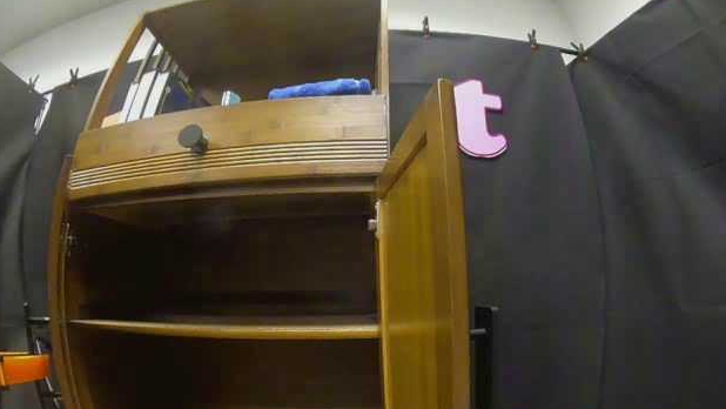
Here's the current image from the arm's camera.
[request] Pick the nearer of the spot at pixel (570, 222) and the spot at pixel (193, 289).
[reply] the spot at pixel (193, 289)
[request] What's the z-distance of the double-door shoe cabinet at (223, 239) from the camera?
[reply] 34 inches
[request] Find out if the spot at pixel (630, 277) is farther than 20 inches from the camera
[reply] yes
[request] From the camera, how far is the spot at pixel (309, 226)?
[reply] 34 inches
